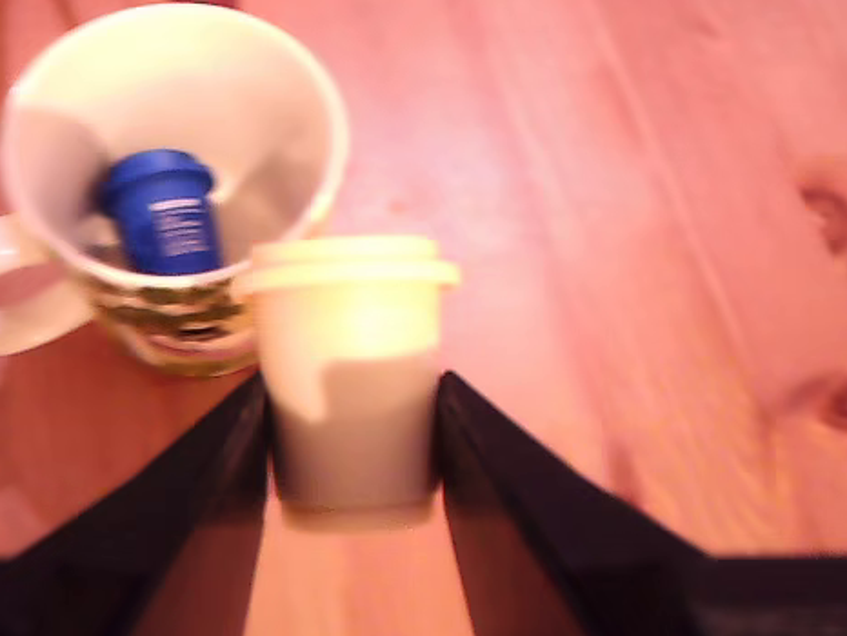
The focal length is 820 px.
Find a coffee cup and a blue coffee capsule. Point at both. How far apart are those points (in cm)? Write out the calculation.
Coffee cup: pixel (77, 166), depth ≈ 22.7 cm
Blue coffee capsule: pixel (160, 211), depth ≈ 23.3 cm
Offset across the image ≈ 2.5 cm
Depth offset = 23.3 − 22.7 = 0.6 cm
Distance = √(offset across the image² + depth offset²) = √(2.5² + 0.6²) = 2.6 cm
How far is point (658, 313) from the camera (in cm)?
26.9
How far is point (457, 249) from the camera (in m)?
0.277
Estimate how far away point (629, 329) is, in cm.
26.6
